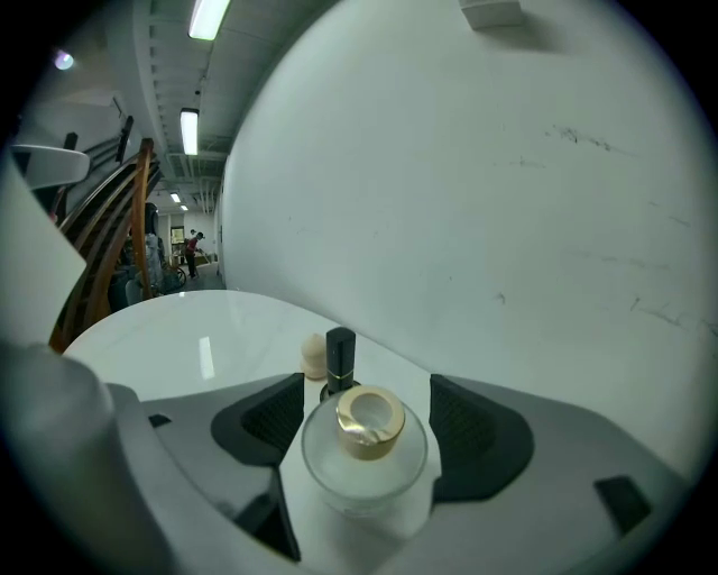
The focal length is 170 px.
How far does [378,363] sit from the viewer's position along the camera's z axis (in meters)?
0.26

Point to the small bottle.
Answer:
(366, 443)

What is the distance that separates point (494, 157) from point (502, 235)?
0.299ft

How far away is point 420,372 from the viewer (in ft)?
0.78

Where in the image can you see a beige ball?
(315, 357)

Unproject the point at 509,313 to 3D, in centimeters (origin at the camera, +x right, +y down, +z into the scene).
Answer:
(16.6, 2.7, 15.4)

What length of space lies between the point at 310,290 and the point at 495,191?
16.05 inches

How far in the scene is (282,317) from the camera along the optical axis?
34.8 centimetres

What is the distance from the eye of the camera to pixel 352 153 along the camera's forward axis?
0.864 feet

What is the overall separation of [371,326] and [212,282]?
4069 mm

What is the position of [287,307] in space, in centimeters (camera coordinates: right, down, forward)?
(-17.9, 4.2, 39.0)

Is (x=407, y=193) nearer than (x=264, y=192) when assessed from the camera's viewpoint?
Yes

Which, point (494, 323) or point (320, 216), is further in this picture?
point (320, 216)

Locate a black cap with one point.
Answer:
(340,357)

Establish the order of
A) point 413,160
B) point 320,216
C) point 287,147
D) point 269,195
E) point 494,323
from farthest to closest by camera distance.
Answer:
point 269,195 > point 287,147 > point 320,216 > point 413,160 > point 494,323

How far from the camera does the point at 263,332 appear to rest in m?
0.29

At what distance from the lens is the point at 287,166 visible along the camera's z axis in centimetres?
43.4

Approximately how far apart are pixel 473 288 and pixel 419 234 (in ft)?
0.32

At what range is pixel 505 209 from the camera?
14.1 cm

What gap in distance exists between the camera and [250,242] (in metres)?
0.80
